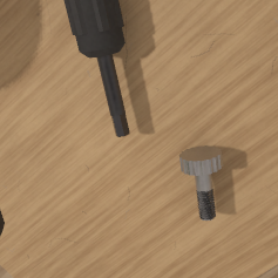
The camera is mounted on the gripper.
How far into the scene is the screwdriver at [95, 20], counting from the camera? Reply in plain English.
Somewhere near 7.3 inches.
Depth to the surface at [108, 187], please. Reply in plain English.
9.2 inches or so.
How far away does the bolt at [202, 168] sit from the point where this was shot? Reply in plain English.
7.7 inches, roughly.
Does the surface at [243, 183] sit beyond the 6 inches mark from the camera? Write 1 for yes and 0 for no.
1
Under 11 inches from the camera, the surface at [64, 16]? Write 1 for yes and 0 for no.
1
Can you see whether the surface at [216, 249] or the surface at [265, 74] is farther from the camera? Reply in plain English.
The farther one is the surface at [216, 249].
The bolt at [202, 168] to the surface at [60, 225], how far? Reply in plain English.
Around 3.6 inches, point to point.
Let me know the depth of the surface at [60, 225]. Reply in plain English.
Maybe 9.8 inches.
